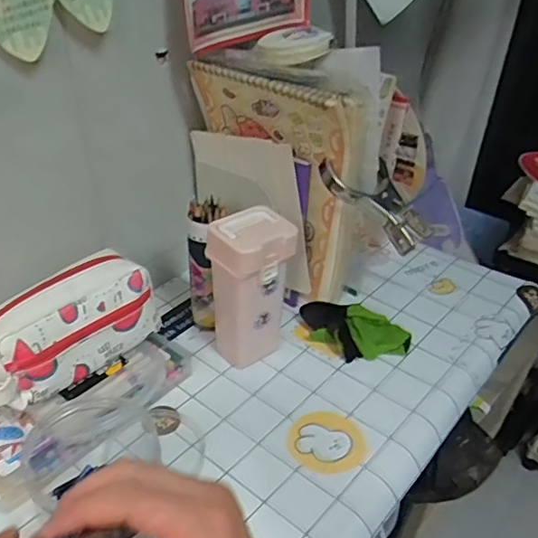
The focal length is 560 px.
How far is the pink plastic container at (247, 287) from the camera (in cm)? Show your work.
Opposite edges: (251, 207), (251, 365)
Real size ≈ 17.7 cm
Apparent size = 365 - 207 = 158 px
Distance = focal length × real size / apparent size = 560 × 17.7 / 158 = 62.7 cm
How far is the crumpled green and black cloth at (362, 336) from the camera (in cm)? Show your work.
Opposite edges: (300, 307), (402, 355)
Real size ≈ 14.0 cm
Apparent size = √((402 - 300)² + (355 - 307)²) = 113 px
Distance = focal length × real size / apparent size = 560 × 14.0 / 113 = 69.4 cm
